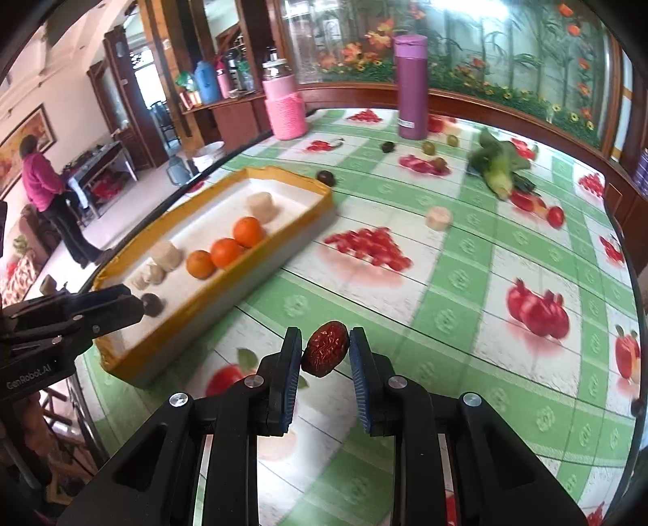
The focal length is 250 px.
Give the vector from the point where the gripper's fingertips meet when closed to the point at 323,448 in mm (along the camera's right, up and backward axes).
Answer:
(0, -88, -12)

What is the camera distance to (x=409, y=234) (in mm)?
259

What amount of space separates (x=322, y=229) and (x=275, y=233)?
71mm

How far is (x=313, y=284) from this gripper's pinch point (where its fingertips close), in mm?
109

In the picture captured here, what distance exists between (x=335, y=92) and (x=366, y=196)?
1.172 meters

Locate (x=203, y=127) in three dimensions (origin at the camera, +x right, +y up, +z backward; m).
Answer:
(-1.031, 1.246, -1.738)

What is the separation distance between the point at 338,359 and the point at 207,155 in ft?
6.624

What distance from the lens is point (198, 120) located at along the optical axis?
1653 mm

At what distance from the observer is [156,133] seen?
8.919 ft

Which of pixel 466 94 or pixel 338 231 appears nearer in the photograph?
pixel 338 231

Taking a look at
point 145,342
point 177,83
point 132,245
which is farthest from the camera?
point 177,83

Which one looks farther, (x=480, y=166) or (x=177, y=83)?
(x=177, y=83)

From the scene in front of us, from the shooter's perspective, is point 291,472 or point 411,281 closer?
point 291,472

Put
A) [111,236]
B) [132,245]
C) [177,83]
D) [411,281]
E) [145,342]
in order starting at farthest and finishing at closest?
[111,236] → [177,83] → [132,245] → [411,281] → [145,342]

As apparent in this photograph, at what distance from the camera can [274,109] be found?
0.434 metres

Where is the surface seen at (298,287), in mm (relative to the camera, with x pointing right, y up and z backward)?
(-22, -17, -235)

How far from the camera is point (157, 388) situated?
0.179m

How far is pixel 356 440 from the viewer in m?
0.142

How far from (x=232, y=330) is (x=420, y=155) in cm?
39.4

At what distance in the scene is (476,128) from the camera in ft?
1.296

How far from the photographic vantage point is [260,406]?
6.9cm

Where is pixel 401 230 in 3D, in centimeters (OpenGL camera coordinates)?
(8.8, 4.4, -26.4)

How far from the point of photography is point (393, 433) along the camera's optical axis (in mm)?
63

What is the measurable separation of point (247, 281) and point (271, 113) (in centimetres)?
41.3

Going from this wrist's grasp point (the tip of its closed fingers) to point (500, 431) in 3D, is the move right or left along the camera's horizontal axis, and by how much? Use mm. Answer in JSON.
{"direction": "right", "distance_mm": 49}

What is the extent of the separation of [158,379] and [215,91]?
1.872 metres

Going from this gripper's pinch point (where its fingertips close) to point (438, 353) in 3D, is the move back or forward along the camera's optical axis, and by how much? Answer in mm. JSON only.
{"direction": "forward", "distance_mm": 46}
